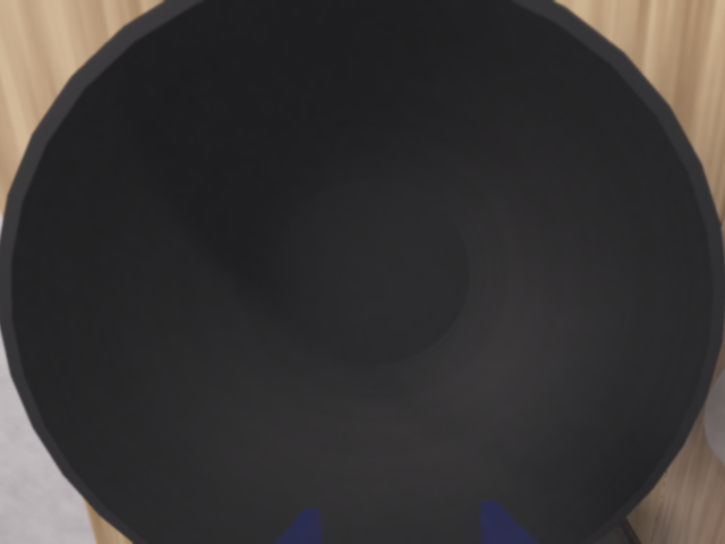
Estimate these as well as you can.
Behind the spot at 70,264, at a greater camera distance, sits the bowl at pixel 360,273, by 4.1 cm.
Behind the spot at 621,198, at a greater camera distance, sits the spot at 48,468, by 95.7 cm.
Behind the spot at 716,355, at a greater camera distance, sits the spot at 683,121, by 4.1 cm.
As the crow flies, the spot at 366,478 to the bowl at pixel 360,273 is 6.7 cm.
